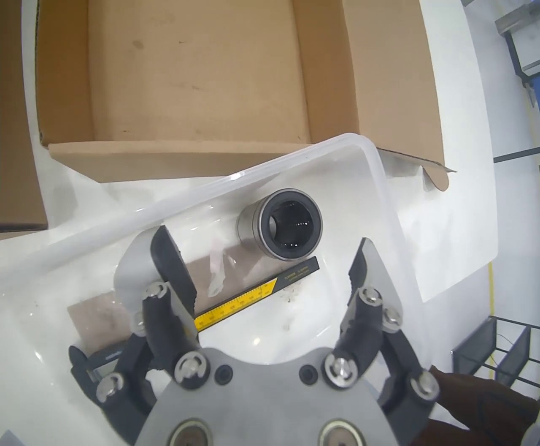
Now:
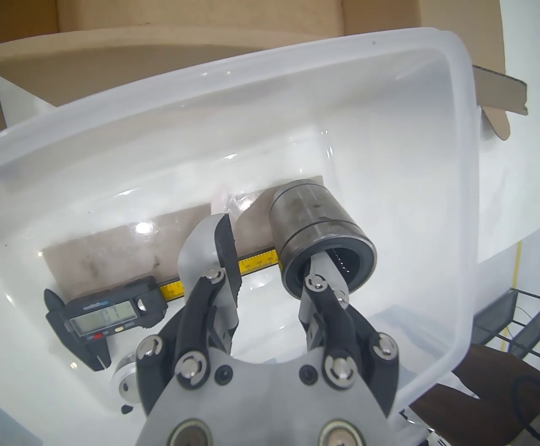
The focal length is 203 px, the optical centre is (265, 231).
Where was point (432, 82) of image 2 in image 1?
[356, 167]
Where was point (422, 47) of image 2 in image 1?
[344, 150]
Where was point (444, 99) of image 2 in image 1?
[366, 177]
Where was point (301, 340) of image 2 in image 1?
hidden
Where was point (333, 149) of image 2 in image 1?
hidden
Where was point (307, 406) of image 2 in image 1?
on the gripper
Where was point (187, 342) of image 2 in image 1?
on the gripper
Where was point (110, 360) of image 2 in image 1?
hidden
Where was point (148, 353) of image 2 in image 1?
on the gripper
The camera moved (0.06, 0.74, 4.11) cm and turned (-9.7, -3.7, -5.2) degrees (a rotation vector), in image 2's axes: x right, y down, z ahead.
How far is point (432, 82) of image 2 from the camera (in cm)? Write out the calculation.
Match in image 1: (356, 167)
Lens distortion: too large to triangulate
Depth ≈ 8.6 cm
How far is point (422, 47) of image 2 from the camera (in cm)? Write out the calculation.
Match in image 1: (344, 150)
Lens distortion: too large to triangulate
Depth ≈ 7.5 cm
